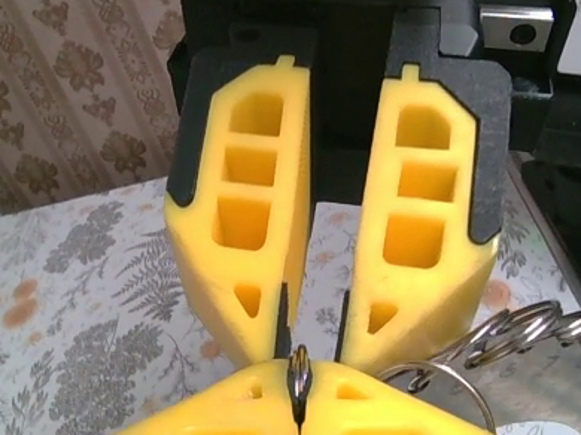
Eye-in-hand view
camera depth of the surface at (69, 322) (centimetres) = 59.5
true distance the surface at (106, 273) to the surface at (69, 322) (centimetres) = 6.9
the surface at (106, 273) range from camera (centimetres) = 64.1
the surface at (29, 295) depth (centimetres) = 65.0
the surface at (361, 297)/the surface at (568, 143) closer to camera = surface at (361, 297)
